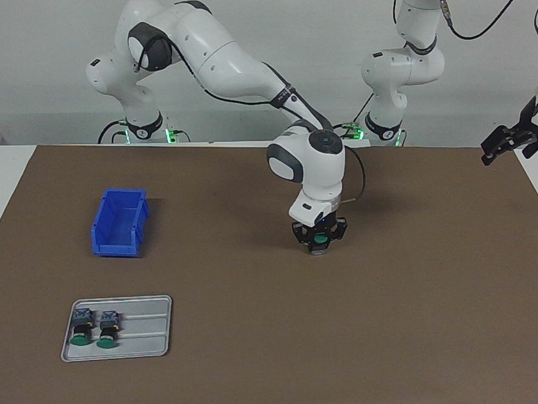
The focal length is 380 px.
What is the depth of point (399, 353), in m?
0.860
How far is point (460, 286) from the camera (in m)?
0.959
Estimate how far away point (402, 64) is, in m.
1.102
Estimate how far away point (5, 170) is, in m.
1.161
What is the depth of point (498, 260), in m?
1.011
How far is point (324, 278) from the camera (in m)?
0.968
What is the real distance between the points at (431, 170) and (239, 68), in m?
0.731
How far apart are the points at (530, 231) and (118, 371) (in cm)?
114.6
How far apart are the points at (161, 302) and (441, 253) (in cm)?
74.3
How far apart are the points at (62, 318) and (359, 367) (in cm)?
69.9
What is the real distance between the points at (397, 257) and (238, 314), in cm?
44.8
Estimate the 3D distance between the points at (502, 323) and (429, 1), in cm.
82.4
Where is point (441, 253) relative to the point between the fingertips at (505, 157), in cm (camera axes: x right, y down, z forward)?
-2.4, 22.0, 23.1
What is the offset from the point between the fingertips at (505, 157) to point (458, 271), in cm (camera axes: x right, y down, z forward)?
0.9, 26.3, 20.6
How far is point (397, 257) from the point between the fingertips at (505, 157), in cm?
35.2
